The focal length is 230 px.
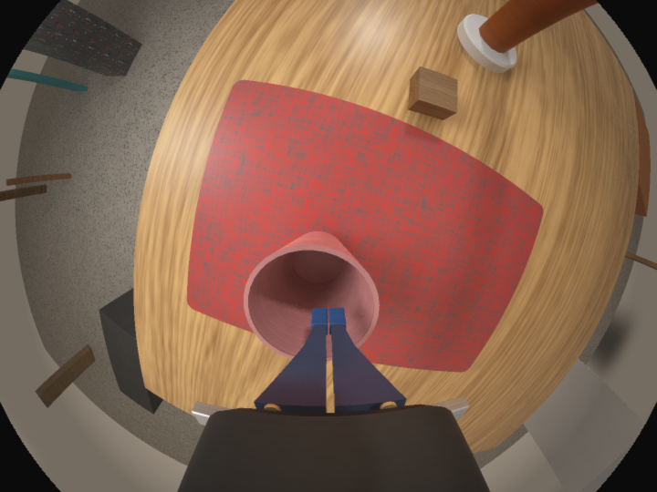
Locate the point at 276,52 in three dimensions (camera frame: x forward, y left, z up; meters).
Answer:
(0.179, 0.056, 0.212)

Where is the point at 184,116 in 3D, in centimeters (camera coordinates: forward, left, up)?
(19.4, 16.6, 15.0)

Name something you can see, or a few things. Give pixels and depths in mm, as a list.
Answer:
- block [432, 94]: 164 mm
- cup [307, 289]: 219 mm

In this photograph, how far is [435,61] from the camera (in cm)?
17.8

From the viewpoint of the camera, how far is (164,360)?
0.281m

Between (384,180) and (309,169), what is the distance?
7.5 cm

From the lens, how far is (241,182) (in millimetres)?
213

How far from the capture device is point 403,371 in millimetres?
276

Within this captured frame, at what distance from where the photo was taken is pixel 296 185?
0.215 m

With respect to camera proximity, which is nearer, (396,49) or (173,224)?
(396,49)

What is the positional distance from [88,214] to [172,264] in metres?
1.654

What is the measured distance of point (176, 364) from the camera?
11.08 inches

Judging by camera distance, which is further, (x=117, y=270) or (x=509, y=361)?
(x=117, y=270)

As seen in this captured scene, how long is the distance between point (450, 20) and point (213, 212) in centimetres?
39.1

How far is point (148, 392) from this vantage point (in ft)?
2.723

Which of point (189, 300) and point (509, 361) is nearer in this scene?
point (189, 300)

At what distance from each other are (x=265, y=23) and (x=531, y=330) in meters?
0.612

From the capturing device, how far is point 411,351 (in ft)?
0.868
